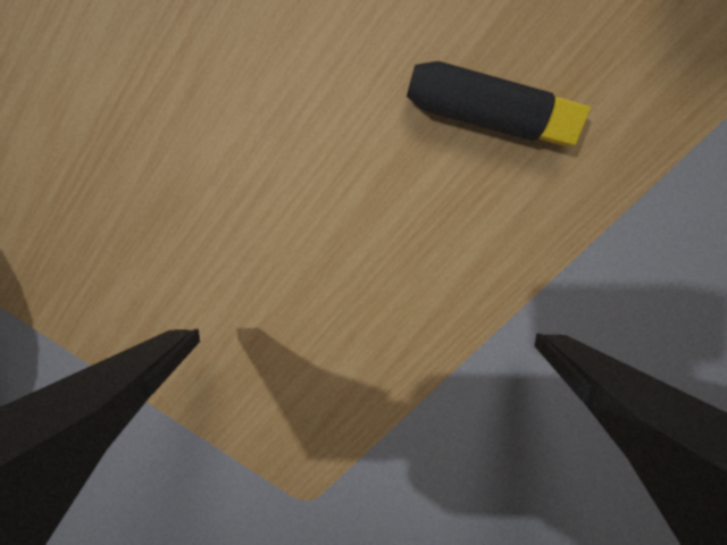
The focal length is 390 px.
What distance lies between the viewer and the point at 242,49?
117 mm

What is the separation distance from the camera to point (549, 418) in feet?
0.50

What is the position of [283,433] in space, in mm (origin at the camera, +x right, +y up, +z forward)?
(-33, -66, 160)

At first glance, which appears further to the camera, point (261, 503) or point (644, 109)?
point (261, 503)

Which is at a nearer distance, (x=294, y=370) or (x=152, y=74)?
(x=152, y=74)

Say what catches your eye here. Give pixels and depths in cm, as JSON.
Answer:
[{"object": "plug", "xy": [495, 103], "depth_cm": 10.9}]

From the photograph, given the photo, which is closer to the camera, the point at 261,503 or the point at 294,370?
the point at 294,370

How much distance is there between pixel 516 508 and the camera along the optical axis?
168 millimetres

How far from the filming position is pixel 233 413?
158 mm

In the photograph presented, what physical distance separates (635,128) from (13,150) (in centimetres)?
19.7

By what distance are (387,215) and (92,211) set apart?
10.1 centimetres

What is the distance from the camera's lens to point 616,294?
0.448 ft

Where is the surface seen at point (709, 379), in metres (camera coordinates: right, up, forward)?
(0.128, -0.040, 0.145)

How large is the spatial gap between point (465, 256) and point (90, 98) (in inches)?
5.11

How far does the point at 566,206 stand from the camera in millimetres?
127

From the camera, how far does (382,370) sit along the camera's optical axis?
149mm

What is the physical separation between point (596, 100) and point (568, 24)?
0.02 meters

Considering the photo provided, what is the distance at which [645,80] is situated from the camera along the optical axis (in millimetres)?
115
